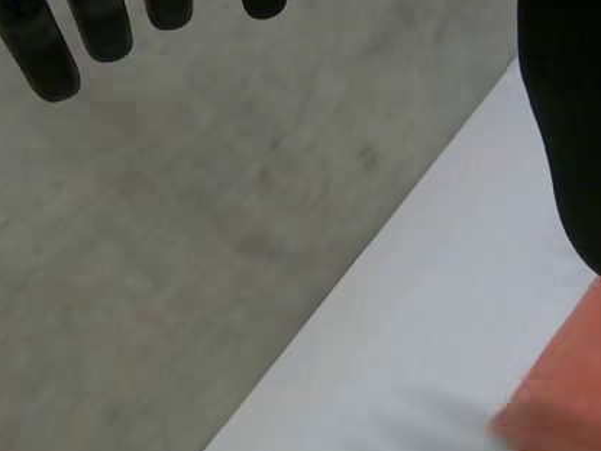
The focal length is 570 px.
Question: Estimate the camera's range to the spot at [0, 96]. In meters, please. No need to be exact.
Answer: 0.58

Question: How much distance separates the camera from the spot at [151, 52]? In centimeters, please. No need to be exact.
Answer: 64

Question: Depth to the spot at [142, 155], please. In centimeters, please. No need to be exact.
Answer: 63

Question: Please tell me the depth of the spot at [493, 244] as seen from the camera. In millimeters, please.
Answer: 450

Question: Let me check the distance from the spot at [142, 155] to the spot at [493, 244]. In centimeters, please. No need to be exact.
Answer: 38

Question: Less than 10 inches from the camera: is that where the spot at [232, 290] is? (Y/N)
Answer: N

